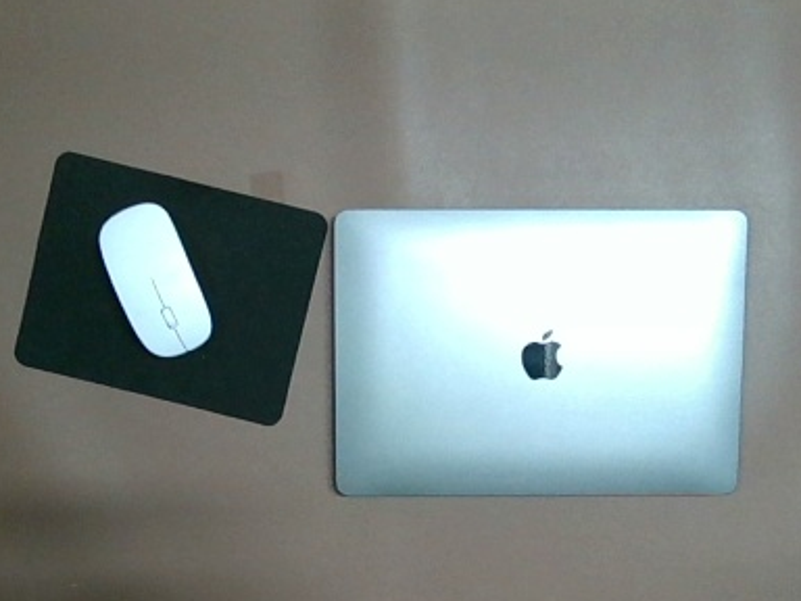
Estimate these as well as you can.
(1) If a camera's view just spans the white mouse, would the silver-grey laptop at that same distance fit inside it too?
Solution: no
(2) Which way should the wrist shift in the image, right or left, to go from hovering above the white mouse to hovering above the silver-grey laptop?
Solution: right
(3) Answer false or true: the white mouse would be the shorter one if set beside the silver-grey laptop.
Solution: true
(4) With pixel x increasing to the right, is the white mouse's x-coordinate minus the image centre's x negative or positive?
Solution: negative
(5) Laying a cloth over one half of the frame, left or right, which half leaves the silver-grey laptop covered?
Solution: right
